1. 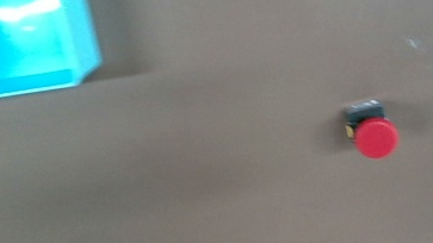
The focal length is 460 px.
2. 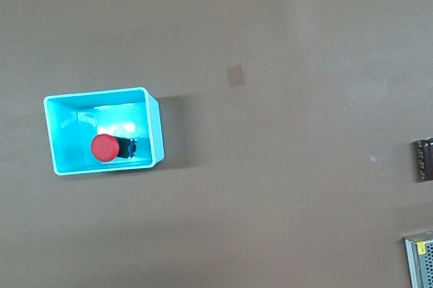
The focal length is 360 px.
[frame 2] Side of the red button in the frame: left.
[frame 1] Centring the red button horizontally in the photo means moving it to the left.
